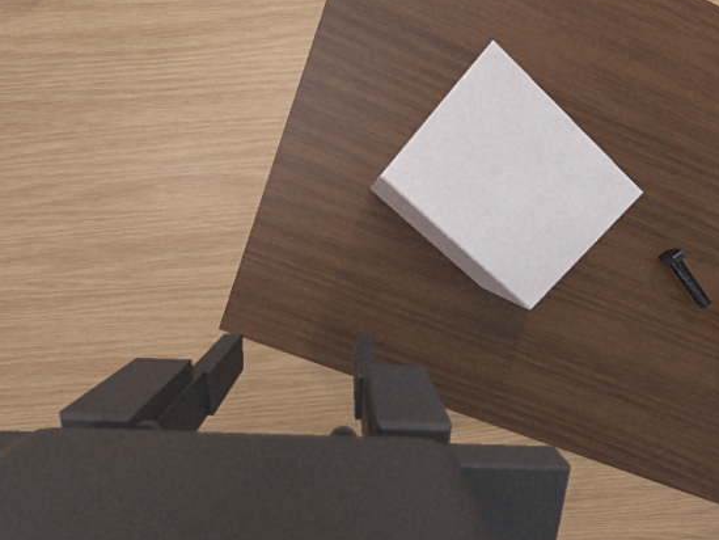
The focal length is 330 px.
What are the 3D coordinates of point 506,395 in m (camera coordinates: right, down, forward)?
(0.090, 0.078, 0.206)

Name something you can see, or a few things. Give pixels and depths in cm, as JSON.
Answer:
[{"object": "box", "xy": [506, 182], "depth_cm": 13.6}, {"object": "bolt", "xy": [685, 275], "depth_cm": 19.4}]

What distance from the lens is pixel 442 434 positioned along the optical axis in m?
0.063

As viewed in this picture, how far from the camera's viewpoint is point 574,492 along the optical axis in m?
0.220

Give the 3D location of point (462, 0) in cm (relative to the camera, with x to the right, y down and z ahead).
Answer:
(5.2, -13.6, 17.3)

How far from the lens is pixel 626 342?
20.5 cm

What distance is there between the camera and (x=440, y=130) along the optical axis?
0.132 metres

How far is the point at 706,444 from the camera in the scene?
219mm

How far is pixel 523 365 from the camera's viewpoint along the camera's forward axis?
0.204m

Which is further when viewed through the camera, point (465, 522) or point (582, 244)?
point (582, 244)

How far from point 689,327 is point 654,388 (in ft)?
0.140

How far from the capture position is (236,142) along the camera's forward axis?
17.6 centimetres

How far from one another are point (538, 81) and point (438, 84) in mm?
53

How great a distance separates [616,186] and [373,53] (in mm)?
129

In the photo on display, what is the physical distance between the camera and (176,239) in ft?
0.597

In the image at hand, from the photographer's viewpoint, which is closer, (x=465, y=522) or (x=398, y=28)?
(x=465, y=522)

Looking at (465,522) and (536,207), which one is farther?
(536,207)

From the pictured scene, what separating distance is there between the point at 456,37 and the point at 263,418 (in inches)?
9.47
